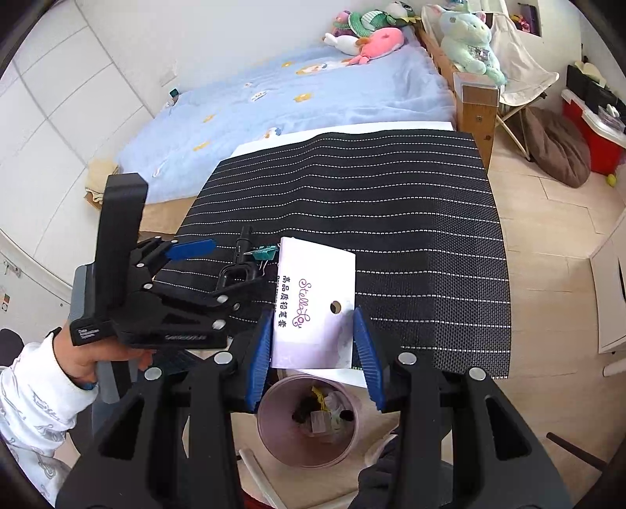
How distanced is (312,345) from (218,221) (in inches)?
10.08

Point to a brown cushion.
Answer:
(555, 148)

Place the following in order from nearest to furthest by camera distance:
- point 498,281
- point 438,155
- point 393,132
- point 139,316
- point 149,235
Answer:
1. point 139,316
2. point 498,281
3. point 438,155
4. point 393,132
5. point 149,235

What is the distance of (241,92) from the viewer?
98.6 centimetres

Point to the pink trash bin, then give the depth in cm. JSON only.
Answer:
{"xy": [306, 420], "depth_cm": 50.7}

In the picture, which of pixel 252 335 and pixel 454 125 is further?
pixel 454 125

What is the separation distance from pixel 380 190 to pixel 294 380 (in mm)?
402

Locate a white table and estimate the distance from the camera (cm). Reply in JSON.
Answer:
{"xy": [411, 125], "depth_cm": 29.2}

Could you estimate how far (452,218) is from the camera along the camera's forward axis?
0.642 ft

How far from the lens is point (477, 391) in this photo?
0.180 ft

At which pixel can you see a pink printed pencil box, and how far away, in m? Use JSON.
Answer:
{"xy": [315, 305], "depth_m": 0.116}

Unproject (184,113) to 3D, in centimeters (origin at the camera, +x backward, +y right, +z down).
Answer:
(-120.8, -83.5, -91.5)

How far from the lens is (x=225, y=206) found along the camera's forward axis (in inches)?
12.86

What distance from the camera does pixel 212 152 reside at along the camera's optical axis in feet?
1.996

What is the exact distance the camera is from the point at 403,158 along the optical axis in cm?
25.6

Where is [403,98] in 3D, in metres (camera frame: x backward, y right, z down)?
(-0.454, 0.213, -0.367)

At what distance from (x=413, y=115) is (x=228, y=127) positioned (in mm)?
626

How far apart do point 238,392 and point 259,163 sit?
1.165 ft

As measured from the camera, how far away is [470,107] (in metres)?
0.246

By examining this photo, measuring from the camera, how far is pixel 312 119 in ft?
1.571

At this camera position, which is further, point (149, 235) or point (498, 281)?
point (149, 235)
